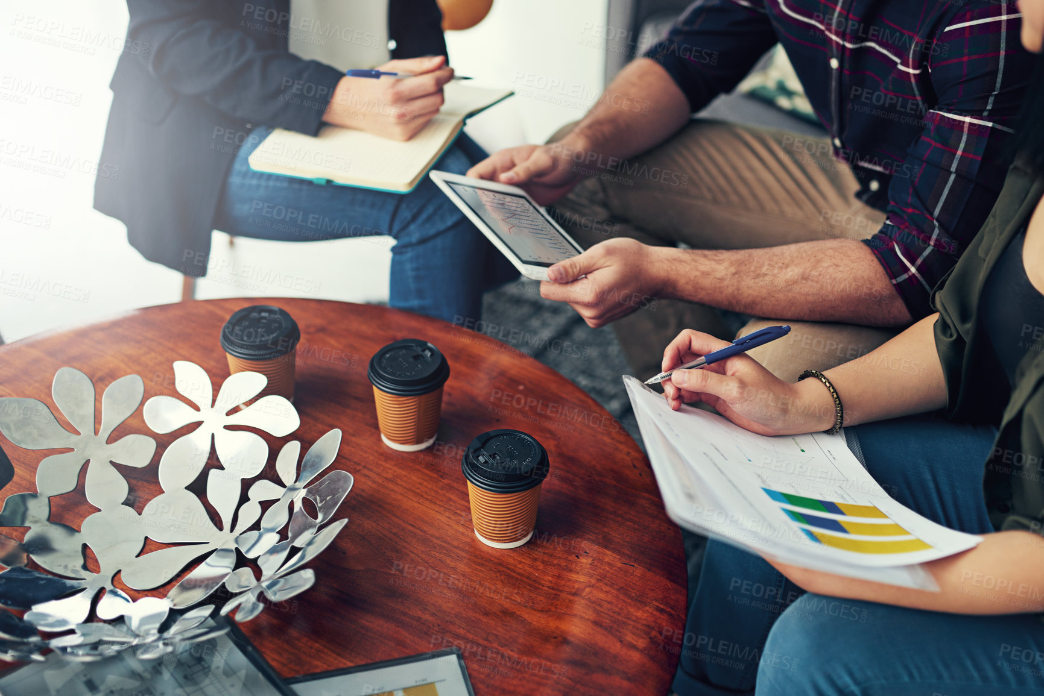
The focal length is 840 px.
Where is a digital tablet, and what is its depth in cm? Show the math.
Pixel: (511, 222)
Edges: (432, 169), (564, 260)
Span in the image = √((564 − 432)² + (260 − 169)²) = 160 px
True span ≈ 19.6 cm
Distance from the camera = focal length × true span ÷ span in the image = 840 × 19.6 ÷ 160 = 102.9 cm
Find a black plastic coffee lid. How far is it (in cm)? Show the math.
Pixel: (505, 461)
Edges: (461, 460), (549, 462)
Span in the image = √((549 − 461)² + (462 − 460)²) = 88 px
True span ≈ 7.1 cm
Distance from the camera = focal length × true span ÷ span in the image = 840 × 7.1 ÷ 88 = 67.8 cm
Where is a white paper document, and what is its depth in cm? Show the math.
Pixel: (786, 495)
Edges: (642, 435), (968, 548)
Span in the image = √((968 − 642)² + (548 − 435)²) = 345 px
True span ≈ 27.1 cm
Distance from the camera = focal length × true span ÷ span in the image = 840 × 27.1 ÷ 345 = 66.0 cm
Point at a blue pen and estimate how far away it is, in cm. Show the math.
Pixel: (730, 349)
Edges: (645, 383), (789, 326)
Span in the image = √((789 − 645)² + (383 − 326)²) = 155 px
True span ≈ 14.1 cm
Distance from the camera = focal length × true span ÷ span in the image = 840 × 14.1 ÷ 155 = 76.4 cm
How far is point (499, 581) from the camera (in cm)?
67.9
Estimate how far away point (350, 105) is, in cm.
122.1
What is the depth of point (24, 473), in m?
0.717
